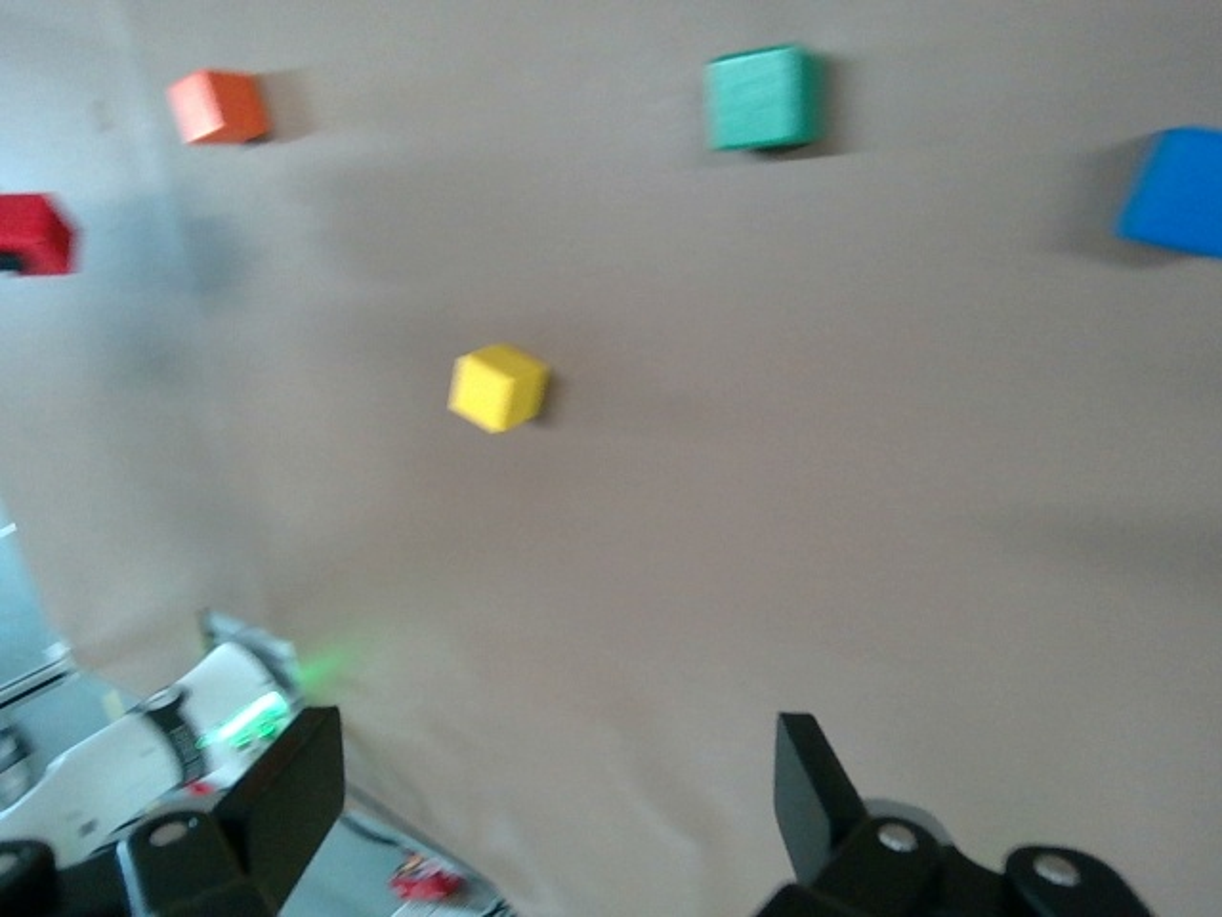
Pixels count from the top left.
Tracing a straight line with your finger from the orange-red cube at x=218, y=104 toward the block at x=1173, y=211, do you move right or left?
right
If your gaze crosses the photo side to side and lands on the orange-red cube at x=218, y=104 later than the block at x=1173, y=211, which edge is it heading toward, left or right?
left
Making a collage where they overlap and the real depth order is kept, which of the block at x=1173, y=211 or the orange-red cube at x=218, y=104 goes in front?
the block
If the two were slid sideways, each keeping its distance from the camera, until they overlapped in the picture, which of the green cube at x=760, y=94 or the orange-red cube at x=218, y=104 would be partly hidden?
the orange-red cube
